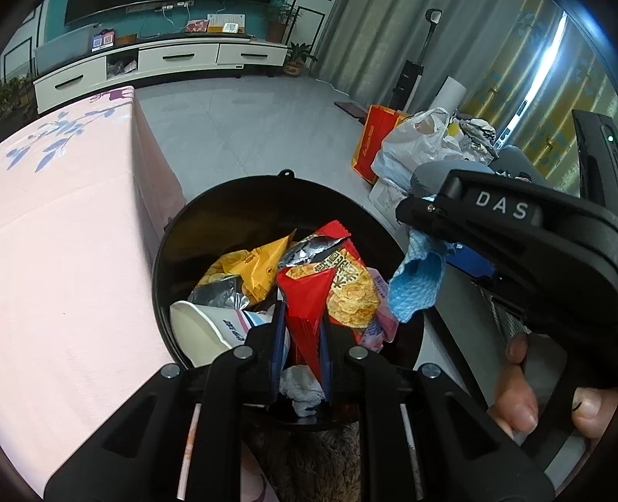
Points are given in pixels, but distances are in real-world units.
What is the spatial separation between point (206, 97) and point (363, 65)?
4.696 ft

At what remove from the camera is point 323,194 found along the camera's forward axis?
9.29 inches

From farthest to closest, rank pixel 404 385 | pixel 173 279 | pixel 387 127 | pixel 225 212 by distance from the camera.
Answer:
pixel 387 127 > pixel 225 212 > pixel 173 279 > pixel 404 385

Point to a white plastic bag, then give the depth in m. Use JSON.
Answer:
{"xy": [417, 147], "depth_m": 0.669}

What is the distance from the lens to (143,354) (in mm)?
111

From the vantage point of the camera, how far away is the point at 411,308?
89 mm

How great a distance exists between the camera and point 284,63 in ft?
5.525

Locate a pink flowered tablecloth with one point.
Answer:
[66, 232]

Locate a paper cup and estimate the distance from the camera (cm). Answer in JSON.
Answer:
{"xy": [205, 328], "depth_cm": 13.0}

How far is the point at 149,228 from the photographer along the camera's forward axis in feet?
0.674

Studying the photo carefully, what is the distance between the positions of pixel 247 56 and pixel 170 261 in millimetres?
1951

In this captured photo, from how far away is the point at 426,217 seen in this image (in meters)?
0.107

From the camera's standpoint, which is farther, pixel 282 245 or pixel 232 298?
pixel 282 245

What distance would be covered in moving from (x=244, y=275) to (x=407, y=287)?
0.486 feet

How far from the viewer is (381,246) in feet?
0.779

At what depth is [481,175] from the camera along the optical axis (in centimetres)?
6.0

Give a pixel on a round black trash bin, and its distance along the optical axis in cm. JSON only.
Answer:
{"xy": [216, 216], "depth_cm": 20.1}

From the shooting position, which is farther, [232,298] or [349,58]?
[349,58]

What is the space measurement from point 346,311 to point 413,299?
4.4 cm

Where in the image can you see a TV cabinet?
(155, 62)

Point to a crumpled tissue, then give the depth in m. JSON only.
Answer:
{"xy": [301, 390], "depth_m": 0.157}

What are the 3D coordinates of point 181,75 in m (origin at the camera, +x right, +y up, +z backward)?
(-0.869, 1.267, -1.220)

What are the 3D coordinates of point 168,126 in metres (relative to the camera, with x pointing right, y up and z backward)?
(-0.635, 0.585, -0.901)
